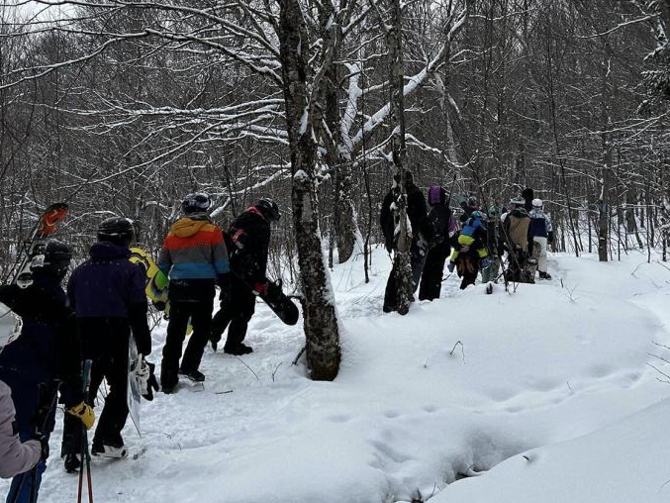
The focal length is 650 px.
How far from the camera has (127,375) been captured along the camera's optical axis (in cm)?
488

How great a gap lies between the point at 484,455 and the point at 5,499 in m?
3.52

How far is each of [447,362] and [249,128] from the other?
8.13 m

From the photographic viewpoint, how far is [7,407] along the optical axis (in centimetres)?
270

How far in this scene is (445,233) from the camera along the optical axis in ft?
32.5

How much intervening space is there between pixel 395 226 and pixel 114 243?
458cm

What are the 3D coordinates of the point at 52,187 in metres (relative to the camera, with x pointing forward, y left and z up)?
(18.52, 7.77, 1.75)

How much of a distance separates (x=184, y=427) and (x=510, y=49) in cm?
1381

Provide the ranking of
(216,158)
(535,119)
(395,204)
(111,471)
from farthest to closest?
(535,119)
(216,158)
(395,204)
(111,471)

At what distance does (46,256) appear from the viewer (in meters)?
4.65

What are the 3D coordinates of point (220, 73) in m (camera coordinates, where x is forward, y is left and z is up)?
(14.42, 2.47, 3.86)

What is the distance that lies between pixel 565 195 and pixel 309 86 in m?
16.9

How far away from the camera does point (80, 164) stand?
22.1 meters

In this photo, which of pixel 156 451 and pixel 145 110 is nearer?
pixel 156 451

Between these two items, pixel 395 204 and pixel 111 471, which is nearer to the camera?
pixel 111 471

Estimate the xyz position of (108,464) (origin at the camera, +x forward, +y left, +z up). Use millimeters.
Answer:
(4828, 1654, -1567)

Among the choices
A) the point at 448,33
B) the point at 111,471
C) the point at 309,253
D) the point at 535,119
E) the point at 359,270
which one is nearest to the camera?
the point at 111,471

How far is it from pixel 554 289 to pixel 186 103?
8390 mm

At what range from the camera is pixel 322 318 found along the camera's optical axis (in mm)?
6355

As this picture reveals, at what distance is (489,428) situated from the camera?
18.1 feet

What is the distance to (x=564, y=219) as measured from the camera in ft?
107

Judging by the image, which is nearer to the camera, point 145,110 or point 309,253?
point 309,253

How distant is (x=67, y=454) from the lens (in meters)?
4.82
